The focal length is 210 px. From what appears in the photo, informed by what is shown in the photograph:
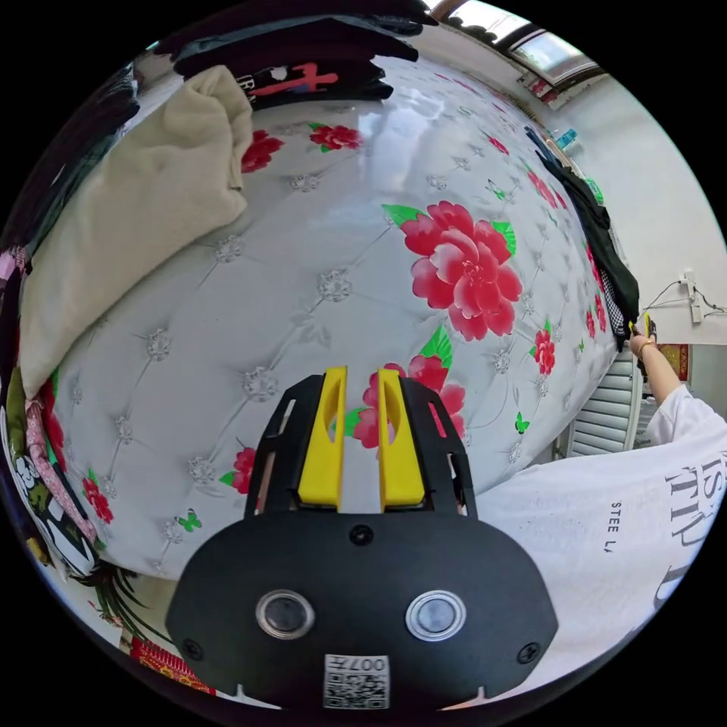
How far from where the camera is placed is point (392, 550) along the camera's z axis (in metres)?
0.043

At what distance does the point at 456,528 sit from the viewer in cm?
4.6

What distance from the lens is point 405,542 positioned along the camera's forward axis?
44 millimetres

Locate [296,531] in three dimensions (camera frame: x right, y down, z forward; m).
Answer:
(-0.019, 0.043, 0.046)

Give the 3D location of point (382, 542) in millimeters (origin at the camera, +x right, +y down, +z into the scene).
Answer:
(4, 44, 44)

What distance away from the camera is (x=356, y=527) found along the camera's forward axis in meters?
0.049

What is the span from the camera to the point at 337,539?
0.045m

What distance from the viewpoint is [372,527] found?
48 millimetres

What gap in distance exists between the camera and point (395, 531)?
0.047m

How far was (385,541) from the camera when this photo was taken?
0.045 metres

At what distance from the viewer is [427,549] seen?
42mm
